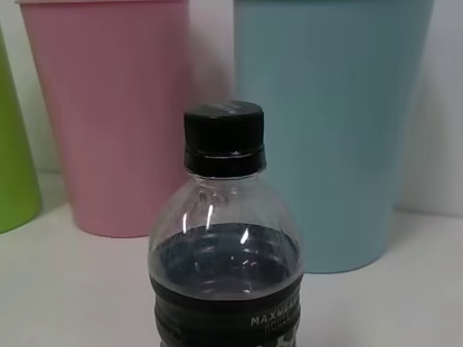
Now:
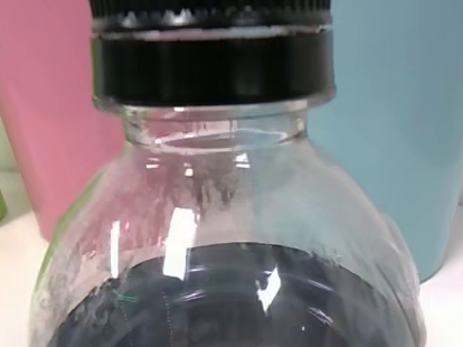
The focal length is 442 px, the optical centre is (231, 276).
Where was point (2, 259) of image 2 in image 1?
[46, 241]
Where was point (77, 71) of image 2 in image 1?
[116, 102]
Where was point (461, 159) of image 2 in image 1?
[390, 177]
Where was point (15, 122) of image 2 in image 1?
[64, 137]
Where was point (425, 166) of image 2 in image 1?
[363, 181]
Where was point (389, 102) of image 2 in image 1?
[336, 138]
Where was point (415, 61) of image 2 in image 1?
[352, 112]
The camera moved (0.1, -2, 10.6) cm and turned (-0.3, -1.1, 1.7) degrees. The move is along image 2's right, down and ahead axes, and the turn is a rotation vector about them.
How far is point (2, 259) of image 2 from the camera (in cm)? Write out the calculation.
Same point in image 1: (46, 241)
Lens distortion: small
Corrected for the turn = (46, 241) rotated by (0.3, 1.1, -1.7) degrees = (55, 244)
Parallax in x = 55 − 2 = 53 px
Pixels from centre = 55 − 231 = -176 px
Depth = (focal length × move right − pixels from centre × move ahead) ÷ parallax = (442 × 0.1 − (-176) × 10.6) ÷ 53 = (44.2 − (-1865.6)) ÷ 53 = 1909.8 ÷ 53 = 36.0 cm
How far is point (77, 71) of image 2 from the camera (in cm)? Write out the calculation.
Same point in image 1: (116, 102)
Lens distortion: small
Corrected for the turn = (116, 102) rotated by (0.3, 1.1, -1.7) degrees = (120, 104)
Parallax in x = 120 − 77 = 43 px
Pixels from centre = 120 − 231 = -111 px
Depth = (focal length × move right − pixels from centre × move ahead) ÷ parallax = (442 × 0.1 − (-111) × 10.6) ÷ 43 = (44.2 − (-1176.6)) ÷ 43 = 1220.8 ÷ 43 = 28.4 cm
